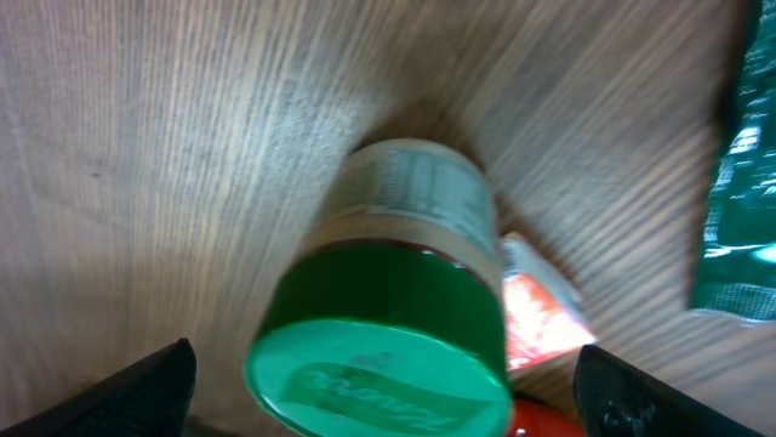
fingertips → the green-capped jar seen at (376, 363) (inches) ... 0.3
